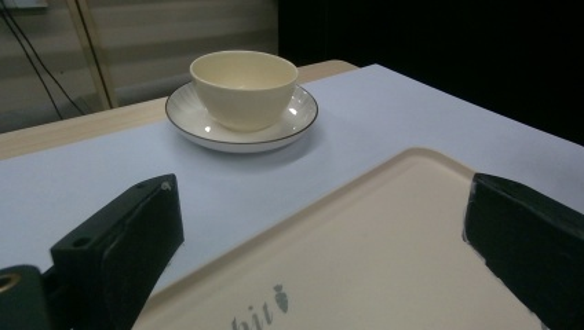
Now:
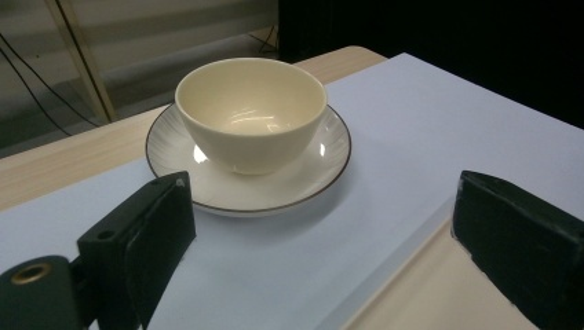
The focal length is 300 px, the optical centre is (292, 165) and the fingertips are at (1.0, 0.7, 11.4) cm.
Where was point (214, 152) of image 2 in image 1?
[217, 108]
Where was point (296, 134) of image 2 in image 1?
[273, 94]
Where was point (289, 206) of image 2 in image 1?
[267, 141]
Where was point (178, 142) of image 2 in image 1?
[188, 110]
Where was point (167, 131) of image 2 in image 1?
[181, 101]
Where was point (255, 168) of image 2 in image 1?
[245, 121]
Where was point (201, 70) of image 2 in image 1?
[209, 55]
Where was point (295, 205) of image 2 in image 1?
[274, 142]
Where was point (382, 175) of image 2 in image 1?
[343, 138]
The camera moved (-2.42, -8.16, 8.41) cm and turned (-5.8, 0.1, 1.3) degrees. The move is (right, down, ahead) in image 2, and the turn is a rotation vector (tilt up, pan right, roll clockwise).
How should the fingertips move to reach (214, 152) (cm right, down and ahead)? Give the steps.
Match in image 1: (217, 108)
Lens distortion: small
Without the rotation = (217, 108) rotated by (5.8, -0.1, -1.3) degrees = (213, 78)
Disparity in y = 78 - 152 = -74 px
Pixels from centre = 78 - 165 = -87 px
Depth = (focal length · move down - pixels from centre · move ahead) / disparity = (300 · (-8.16) - (-87) · 8.41) / (-74) = (-2448 - (-731.67)) / (-74) = -1716.33 / (-74) = 23.2 cm
Right of the camera = (x - centre x) · depth / focal length = (214 - 292) · 23.2 / 300 = -6.0 cm
Down from the camera = (y - centre y) · depth / focal length = (152 - 165) · 23.2 / 300 = -1.0 cm
From the fingertips = (right, down, depth) - fingertips = (-6.0, -1.0, 23.2) - (1.0, 0.7, 11.4) = (-7.0, -1.7, 11.8) cm
Between the fingers? no
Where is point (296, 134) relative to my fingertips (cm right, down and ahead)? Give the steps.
Match in image 1: (273, 94)
Lens distortion: small
Without the rotation = (273, 94) rotated by (5.8, -0.1, -1.3) degrees = (270, 61)
Disparity in y = 61 - 134 = -73 px
Pixels from centre = 61 - 165 = -104 px
Depth = (focal length · move down - pixels from centre · move ahead) / disparity = (300 · (-8.16) - (-104) · 8.41) / (-73) = (-2448 - (-874.64)) / (-73) = -1573.36 / (-73) = 21.6 cm
Right of the camera = (x - centre x) · depth / focal length = (296 - 292) · 21.6 / 300 = 0.3 cm
Down from the camera = (y - centre y) · depth / focal length = (134 - 165) · 21.6 / 300 = -2.2 cm
From the fingertips = (right, down, depth) - fingertips = (0.3, -2.2, 21.6) - (1.0, 0.7, 11.4) = (-0.7, -2.9, 10.2) cm
Between the fingers? no
